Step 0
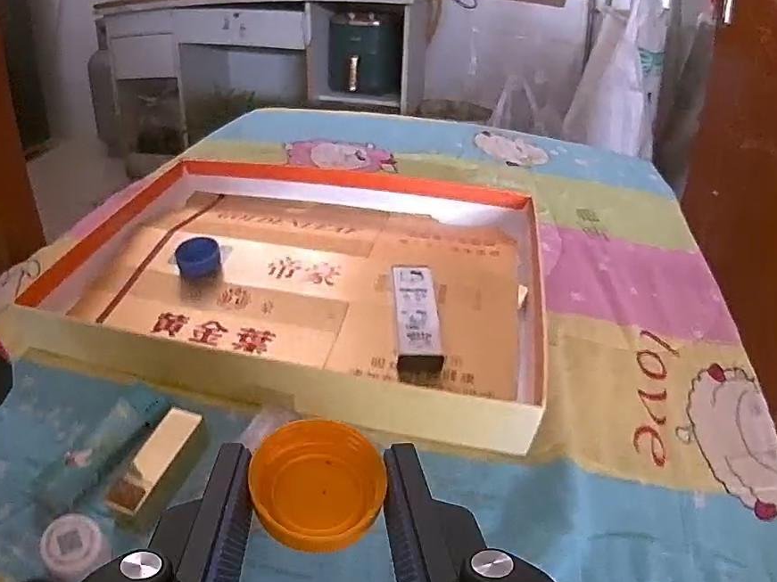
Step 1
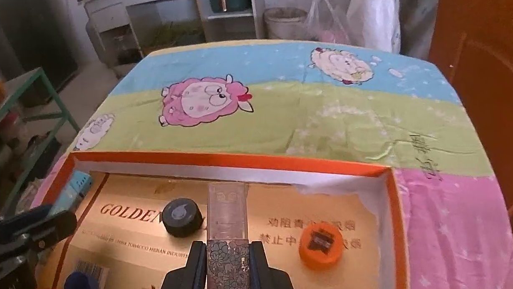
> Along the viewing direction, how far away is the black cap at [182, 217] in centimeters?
Around 18.7 centimeters.
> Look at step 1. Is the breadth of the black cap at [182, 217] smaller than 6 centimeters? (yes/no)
Yes.
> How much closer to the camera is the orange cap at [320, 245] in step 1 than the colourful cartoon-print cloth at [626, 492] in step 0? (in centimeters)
6.7 centimeters.
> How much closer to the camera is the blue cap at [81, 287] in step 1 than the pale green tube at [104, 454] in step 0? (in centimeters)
8.0 centimeters.
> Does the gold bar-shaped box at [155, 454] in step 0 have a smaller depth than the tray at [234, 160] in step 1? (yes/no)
No.
